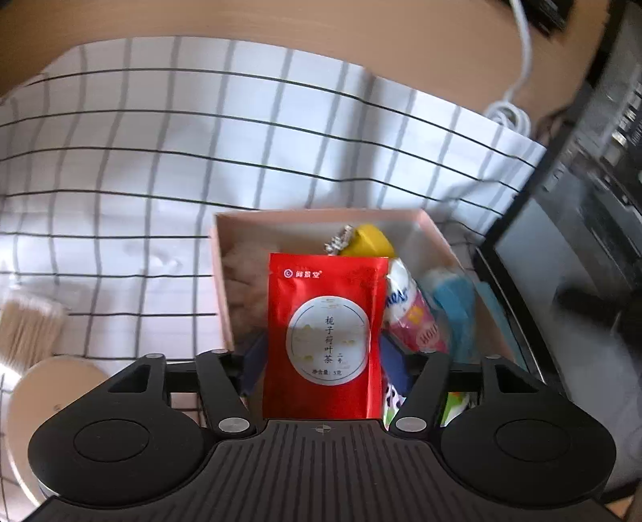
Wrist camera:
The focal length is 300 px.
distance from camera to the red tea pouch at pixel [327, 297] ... 14 cm
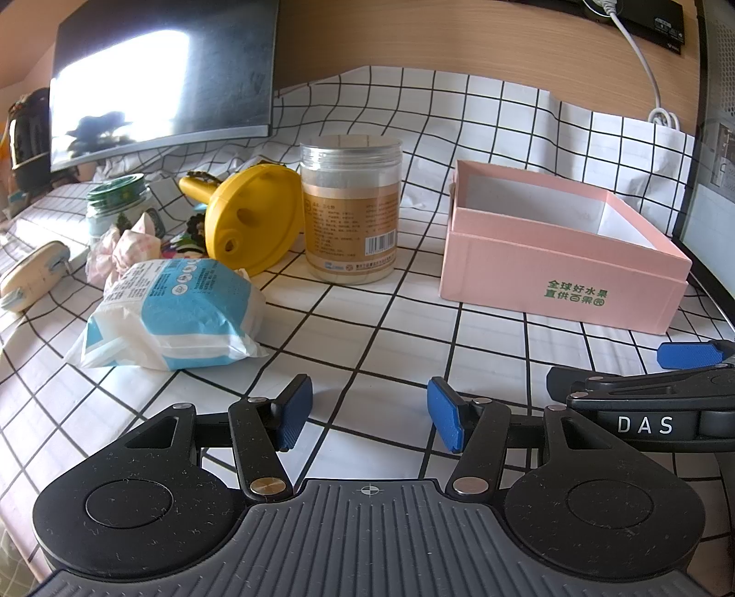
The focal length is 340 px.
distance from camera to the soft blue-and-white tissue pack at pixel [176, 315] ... 15 cm
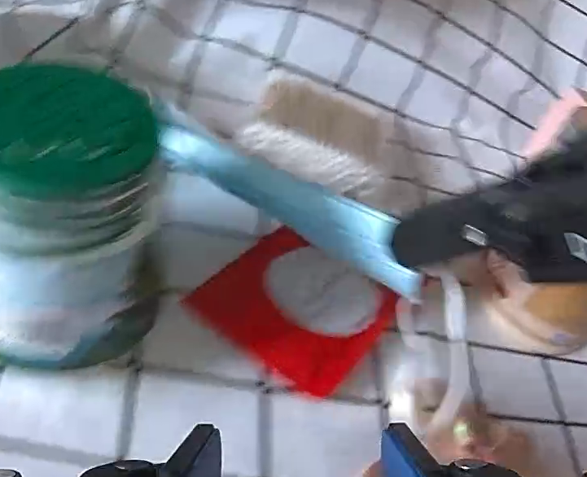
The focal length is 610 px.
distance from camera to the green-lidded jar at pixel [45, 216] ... 14 cm
